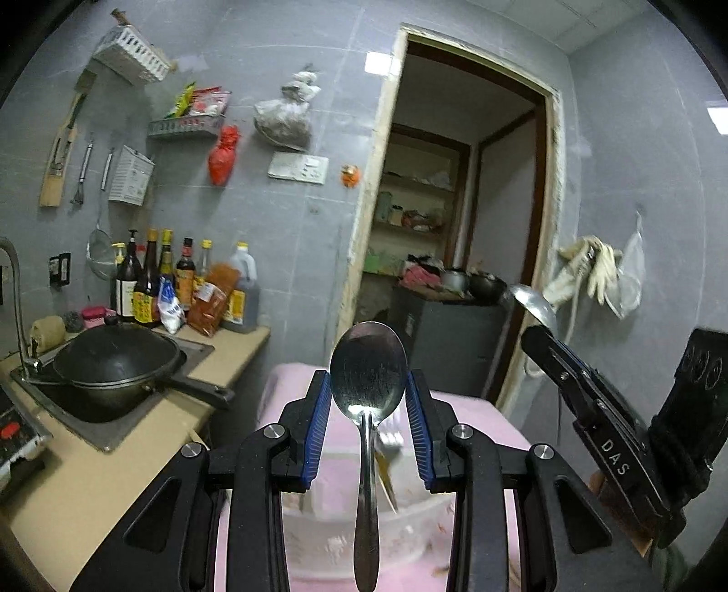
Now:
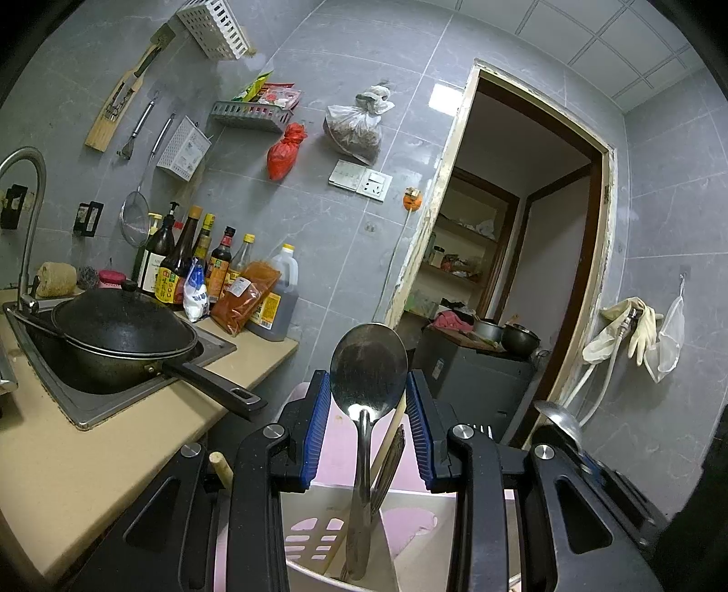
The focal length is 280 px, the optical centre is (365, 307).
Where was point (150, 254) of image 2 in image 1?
[122, 282]
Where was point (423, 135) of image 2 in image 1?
[353, 111]
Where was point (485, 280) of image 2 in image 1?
[447, 230]
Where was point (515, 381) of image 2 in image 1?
[488, 325]
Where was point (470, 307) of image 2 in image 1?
[437, 258]
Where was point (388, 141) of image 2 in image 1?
[319, 124]
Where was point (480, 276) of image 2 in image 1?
[442, 226]
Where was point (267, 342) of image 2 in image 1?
[241, 335]
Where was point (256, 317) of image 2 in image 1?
[227, 315]
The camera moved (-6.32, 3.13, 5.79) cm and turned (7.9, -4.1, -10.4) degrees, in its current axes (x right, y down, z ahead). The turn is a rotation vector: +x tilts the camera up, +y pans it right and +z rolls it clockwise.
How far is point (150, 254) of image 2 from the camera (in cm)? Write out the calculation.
Match in image 1: (122, 282)
Lens distortion: too large to triangulate
Depth: about 55.1 cm
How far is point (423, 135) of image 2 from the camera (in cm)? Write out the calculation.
Match in image 1: (353, 111)
Lens distortion: too large to triangulate
Depth: about 74.9 cm
